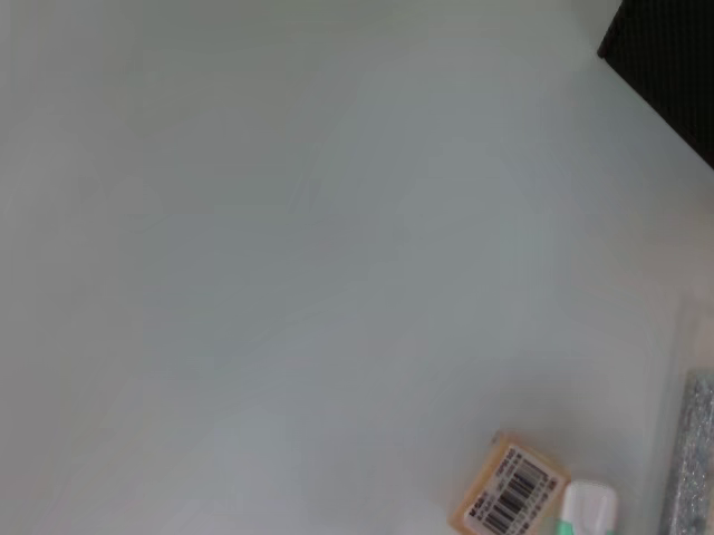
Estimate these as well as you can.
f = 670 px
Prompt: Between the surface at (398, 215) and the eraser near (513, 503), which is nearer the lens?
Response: the eraser near (513, 503)

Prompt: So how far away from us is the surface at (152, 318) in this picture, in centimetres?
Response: 22.5 centimetres

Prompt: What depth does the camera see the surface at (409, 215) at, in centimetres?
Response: 22.5 centimetres

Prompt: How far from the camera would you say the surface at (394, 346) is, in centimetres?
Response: 21.7 centimetres

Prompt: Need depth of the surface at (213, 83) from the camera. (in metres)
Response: 0.240 metres

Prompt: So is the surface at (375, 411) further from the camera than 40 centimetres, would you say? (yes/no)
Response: no

